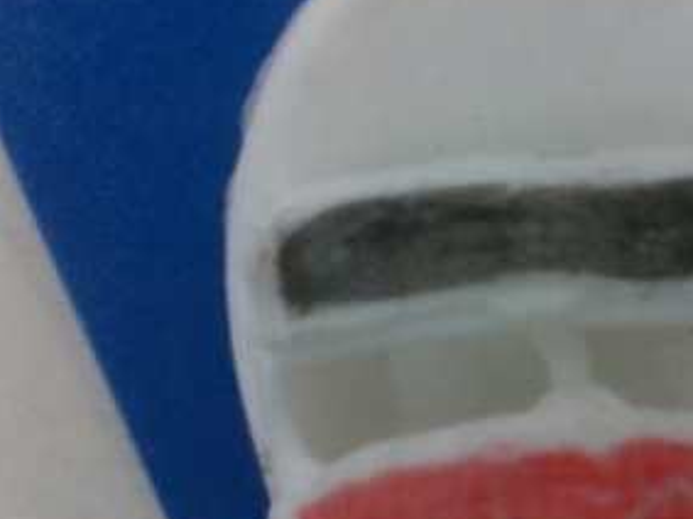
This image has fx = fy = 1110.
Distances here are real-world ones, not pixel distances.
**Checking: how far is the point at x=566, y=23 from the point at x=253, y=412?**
roughly 2.4 inches

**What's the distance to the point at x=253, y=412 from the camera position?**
roughly 5.2 inches

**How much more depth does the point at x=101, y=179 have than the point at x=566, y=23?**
roughly 1.4 inches

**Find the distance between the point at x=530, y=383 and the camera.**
roughly 3.7 inches

